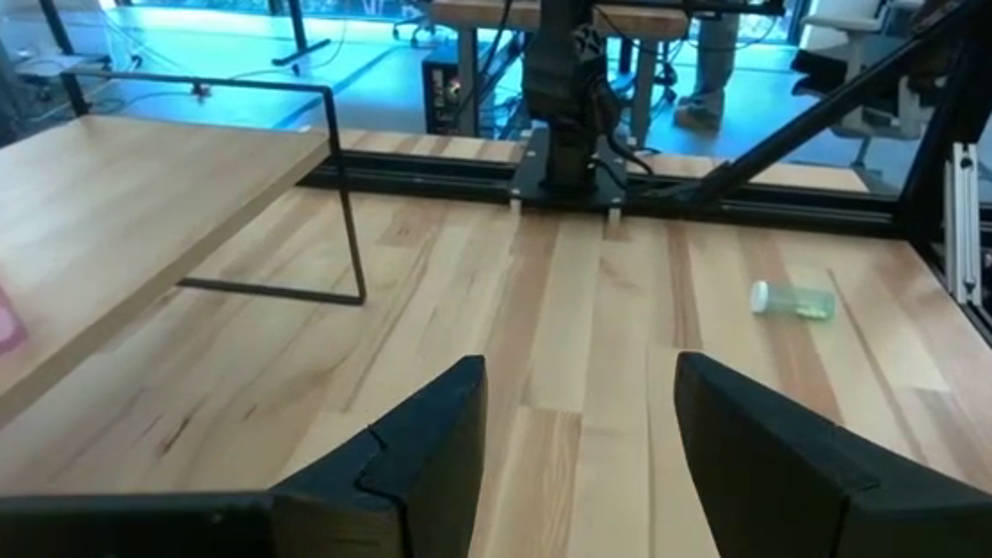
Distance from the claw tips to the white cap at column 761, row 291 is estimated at 427mm.
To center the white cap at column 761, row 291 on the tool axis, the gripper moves 188mm to the right and 122mm down.
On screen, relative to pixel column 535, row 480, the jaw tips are higher.
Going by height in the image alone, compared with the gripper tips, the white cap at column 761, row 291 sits higher.
